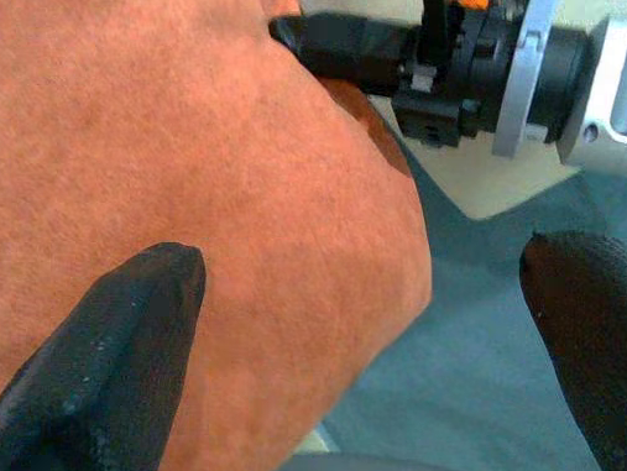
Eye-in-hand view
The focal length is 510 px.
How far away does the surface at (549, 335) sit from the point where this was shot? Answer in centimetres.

about 9.0 centimetres

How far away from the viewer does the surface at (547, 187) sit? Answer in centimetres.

about 31.5 centimetres

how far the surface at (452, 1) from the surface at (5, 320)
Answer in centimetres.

about 17.2 centimetres

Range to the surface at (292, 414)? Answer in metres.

about 0.149 metres

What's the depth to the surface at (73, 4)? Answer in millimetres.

about 137 millimetres

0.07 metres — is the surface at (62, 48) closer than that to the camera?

nope

